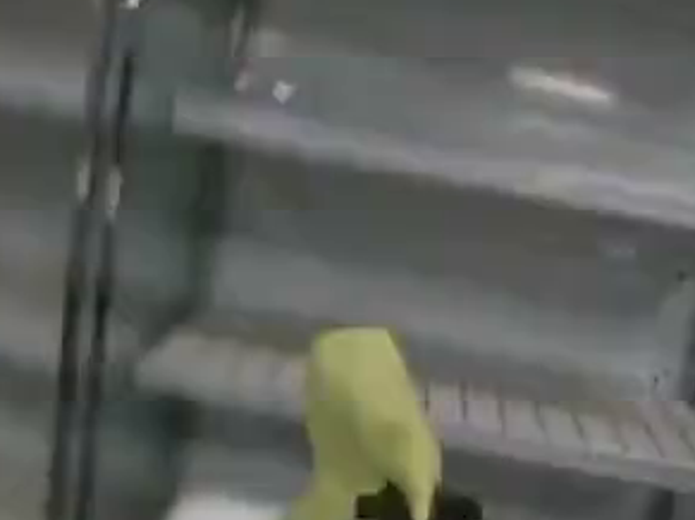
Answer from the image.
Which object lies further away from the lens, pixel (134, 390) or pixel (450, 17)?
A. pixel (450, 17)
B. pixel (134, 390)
A.

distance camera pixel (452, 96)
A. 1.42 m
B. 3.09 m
A.

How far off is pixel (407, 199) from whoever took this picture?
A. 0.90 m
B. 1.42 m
B.

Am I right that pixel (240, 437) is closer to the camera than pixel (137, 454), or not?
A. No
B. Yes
A.

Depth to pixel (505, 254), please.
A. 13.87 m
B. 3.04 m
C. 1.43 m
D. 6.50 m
C.

